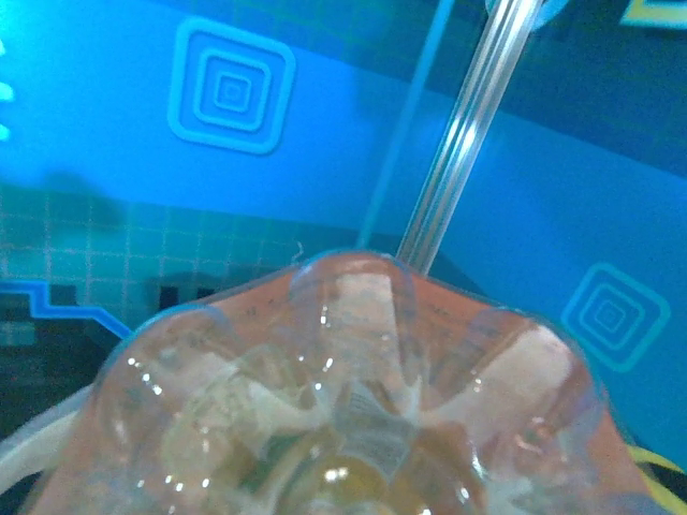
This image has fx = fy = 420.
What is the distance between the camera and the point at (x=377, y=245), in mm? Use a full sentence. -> In this image, the depth of the point at (x=377, y=245) is roughly 583 millimetres.
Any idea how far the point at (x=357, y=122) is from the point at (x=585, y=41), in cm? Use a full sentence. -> A straight line from the point at (x=357, y=122) to the point at (x=585, y=41) would be 23.6 centimetres long.
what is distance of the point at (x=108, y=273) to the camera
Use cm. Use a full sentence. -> The range from the camera to the point at (x=108, y=273) is 47.3 centimetres.
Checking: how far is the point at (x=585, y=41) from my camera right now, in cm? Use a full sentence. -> In this image, the depth of the point at (x=585, y=41) is roughly 39.3 centimetres.
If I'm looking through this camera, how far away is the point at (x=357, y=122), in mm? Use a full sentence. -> Along the camera's viewing axis, the point at (x=357, y=122) is 484 millimetres out.
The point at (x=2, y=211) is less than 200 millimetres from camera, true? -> Nope.
